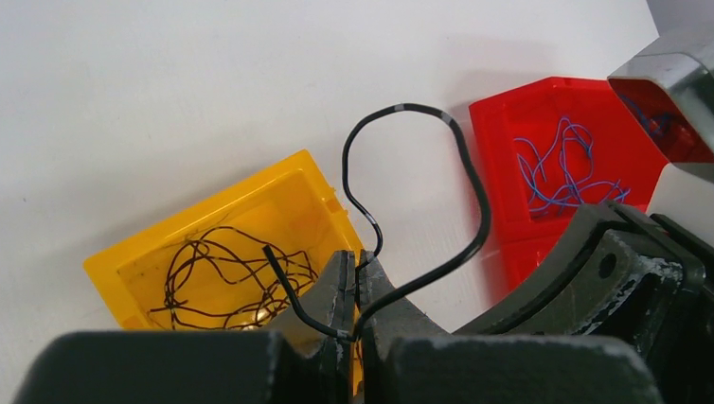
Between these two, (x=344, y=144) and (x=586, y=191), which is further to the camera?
(x=586, y=191)

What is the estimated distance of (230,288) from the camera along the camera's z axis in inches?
10.32

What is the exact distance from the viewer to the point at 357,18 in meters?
0.346

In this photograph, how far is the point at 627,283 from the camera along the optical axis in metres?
0.112

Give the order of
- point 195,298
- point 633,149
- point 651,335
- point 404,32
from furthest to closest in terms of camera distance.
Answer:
point 633,149 > point 404,32 > point 195,298 > point 651,335

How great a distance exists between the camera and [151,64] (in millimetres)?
274

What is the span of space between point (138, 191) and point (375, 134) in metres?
0.174

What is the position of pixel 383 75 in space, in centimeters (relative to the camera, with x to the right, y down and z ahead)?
(2.2, -10.6, 34.5)

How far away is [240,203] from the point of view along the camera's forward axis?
0.207m

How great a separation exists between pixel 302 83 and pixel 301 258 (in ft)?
0.434

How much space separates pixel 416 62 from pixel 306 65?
0.333ft

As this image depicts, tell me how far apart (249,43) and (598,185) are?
0.354m

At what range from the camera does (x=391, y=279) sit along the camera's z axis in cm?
31.2

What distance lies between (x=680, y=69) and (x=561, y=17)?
416 mm

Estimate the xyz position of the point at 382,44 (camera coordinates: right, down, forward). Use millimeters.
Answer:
(21, -133, 351)

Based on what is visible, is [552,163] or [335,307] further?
[552,163]

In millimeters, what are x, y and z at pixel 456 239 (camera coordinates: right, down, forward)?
(83, 32, 343)

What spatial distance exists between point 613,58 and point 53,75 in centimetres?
54.5

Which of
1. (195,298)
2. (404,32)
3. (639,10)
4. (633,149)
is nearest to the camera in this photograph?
(195,298)

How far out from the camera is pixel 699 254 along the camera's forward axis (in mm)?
114

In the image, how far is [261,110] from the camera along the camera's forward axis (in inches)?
11.70

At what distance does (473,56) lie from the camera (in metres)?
0.390

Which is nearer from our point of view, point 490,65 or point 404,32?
point 404,32
